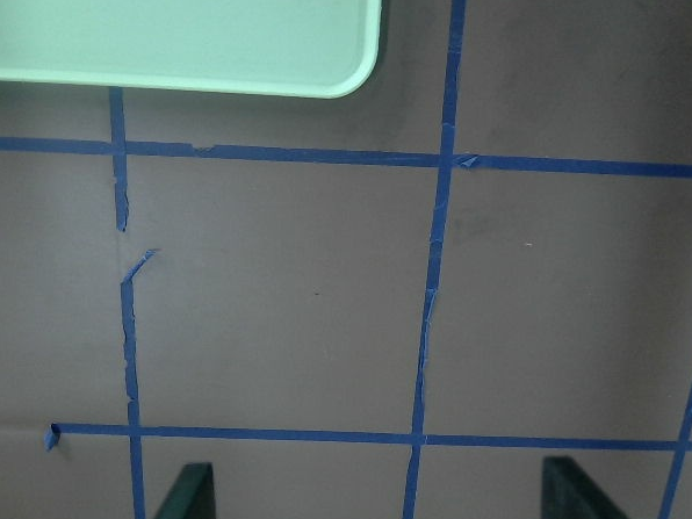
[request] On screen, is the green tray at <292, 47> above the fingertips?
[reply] Yes.
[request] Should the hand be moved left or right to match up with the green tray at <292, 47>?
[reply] Left.
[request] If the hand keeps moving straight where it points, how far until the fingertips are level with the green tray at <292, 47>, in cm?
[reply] 24.3 centimeters.
